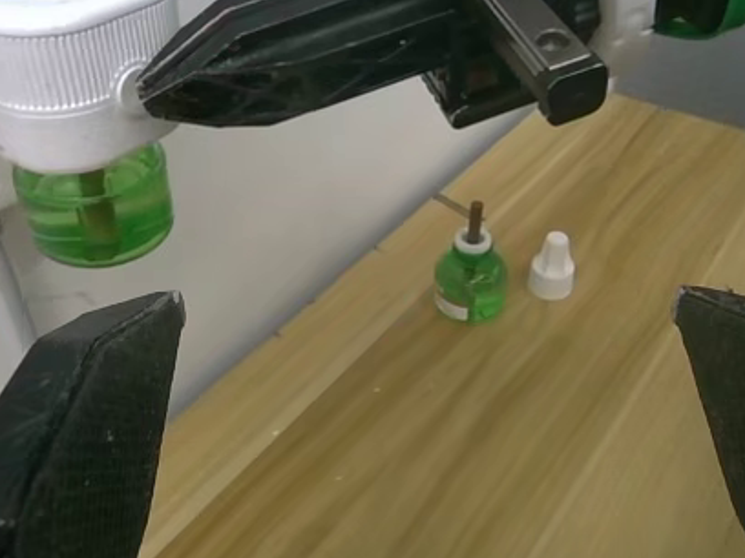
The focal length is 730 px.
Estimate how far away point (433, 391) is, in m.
0.389
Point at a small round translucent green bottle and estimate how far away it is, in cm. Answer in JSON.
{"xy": [101, 217], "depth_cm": 19.9}
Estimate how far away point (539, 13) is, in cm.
14.7
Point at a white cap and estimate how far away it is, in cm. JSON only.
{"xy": [550, 276], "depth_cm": 42.8}
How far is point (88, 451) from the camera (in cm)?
6.9
